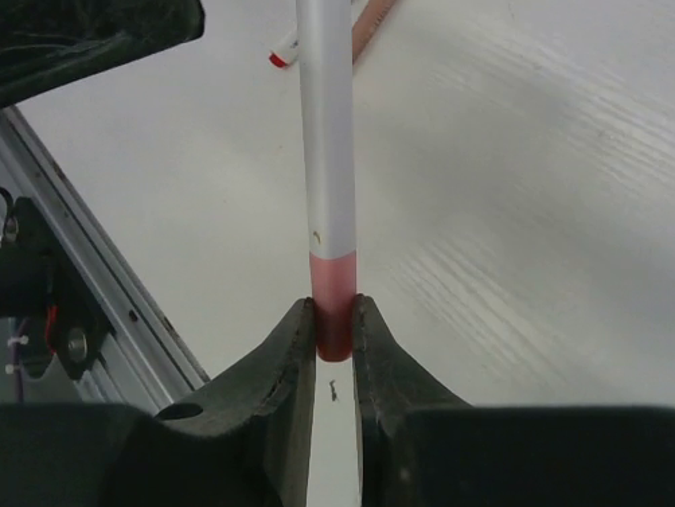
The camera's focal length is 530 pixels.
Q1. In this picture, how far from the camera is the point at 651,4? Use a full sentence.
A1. The point at 651,4 has a depth from the camera of 0.207 metres.

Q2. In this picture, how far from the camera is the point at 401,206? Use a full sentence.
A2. The point at 401,206 has a depth from the camera of 0.278 metres.

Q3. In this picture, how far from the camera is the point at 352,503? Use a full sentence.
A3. The point at 352,503 has a depth from the camera of 0.294 metres.

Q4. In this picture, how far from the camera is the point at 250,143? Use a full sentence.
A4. The point at 250,143 has a depth from the camera of 0.349 metres.

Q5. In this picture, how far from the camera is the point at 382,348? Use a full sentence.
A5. The point at 382,348 has a depth from the camera of 0.103 metres.

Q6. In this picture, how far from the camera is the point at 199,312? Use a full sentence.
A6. The point at 199,312 has a depth from the camera of 0.377 metres.

